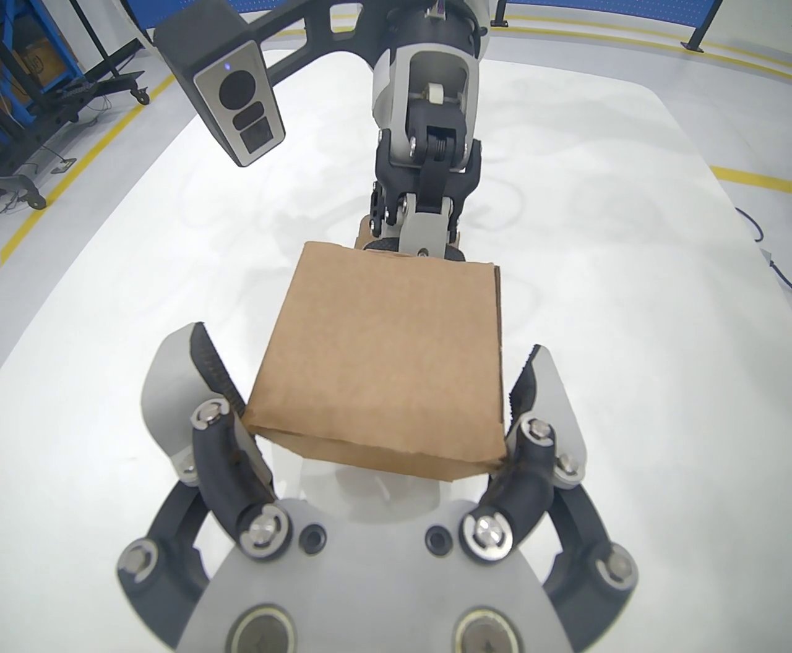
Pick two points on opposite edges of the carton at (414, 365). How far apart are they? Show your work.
Real size ≈ 8.0 cm
Opposite edges: (267, 347), (501, 376)
Apparent size = √((501 - 267)² + (376 - 347)²) = 236 px
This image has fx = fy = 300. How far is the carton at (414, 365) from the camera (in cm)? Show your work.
Depth = focal length × real size / apparent size = 300 × 8.0 / 236 = 10.2 cm
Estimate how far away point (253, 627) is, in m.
0.046
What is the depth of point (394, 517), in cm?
14.5
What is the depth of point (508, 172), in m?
0.278
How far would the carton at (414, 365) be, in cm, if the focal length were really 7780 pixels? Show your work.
Depth = focal length × real size / apparent size = 7780 × 8.0 / 236 = 263.7 cm
